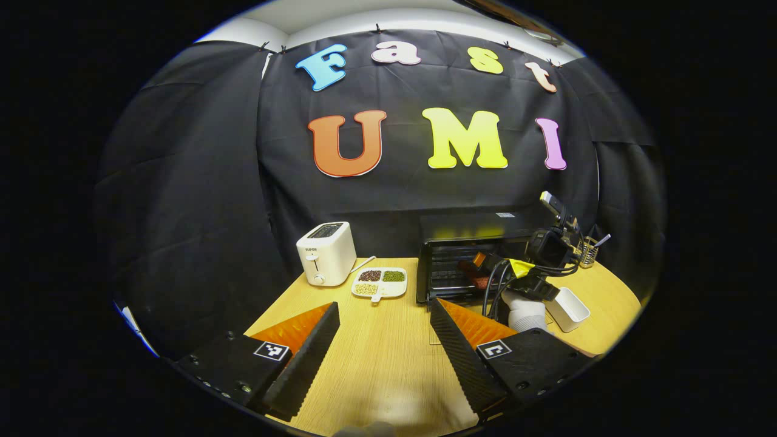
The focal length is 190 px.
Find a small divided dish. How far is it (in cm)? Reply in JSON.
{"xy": [379, 281], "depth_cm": 51.1}
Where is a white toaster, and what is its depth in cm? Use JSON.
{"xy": [325, 246], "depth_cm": 46.9}
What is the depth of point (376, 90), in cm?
58.9
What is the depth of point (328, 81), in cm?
56.5
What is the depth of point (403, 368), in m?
0.24
